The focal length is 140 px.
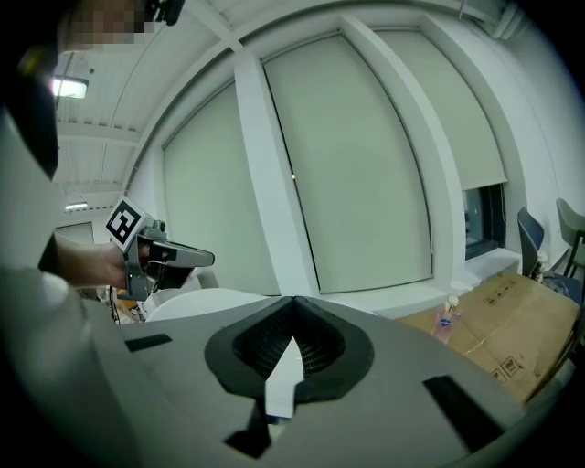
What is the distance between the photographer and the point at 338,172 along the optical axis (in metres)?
0.81

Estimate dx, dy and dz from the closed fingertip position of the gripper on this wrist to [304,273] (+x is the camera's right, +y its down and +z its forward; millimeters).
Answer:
(76, 198, 689)

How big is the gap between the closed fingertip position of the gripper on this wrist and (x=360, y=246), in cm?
84.5

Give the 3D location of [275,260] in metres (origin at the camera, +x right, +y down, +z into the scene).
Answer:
(-0.110, 0.185, 0.848)

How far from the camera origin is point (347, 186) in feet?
2.63

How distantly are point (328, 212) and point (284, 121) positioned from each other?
2.471 feet

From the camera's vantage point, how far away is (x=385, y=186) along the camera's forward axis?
28.49 inches

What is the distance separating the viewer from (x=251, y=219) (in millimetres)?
1059

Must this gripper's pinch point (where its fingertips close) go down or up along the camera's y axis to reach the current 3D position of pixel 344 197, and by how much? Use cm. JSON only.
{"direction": "up", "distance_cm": 26.2}

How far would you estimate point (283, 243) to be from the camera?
813mm

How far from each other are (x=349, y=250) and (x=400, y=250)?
1.094 ft

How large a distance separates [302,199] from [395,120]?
2.721 ft

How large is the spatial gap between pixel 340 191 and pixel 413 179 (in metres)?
0.47

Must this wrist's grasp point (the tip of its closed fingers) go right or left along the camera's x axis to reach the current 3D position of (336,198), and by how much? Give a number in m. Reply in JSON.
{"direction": "right", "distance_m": 0.282}

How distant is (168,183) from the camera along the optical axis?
1487 millimetres

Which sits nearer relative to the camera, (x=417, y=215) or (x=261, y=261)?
(x=417, y=215)

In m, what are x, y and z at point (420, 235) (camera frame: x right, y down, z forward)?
(0.790, 0.025, 0.685)

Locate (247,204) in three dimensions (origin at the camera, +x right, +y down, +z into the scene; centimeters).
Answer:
(-36.4, -21.5, 105.5)

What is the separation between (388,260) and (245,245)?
1.06 m

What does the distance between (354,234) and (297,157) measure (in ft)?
2.09

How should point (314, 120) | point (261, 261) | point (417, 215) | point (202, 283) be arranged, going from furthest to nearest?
point (202, 283) → point (261, 261) → point (314, 120) → point (417, 215)

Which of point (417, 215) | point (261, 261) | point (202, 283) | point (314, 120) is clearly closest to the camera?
point (417, 215)

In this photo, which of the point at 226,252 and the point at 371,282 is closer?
the point at 371,282

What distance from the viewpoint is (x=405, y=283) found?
74.8cm

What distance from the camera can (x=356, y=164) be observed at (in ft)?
2.50

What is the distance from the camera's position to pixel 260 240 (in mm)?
1059

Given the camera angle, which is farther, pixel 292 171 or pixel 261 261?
pixel 261 261
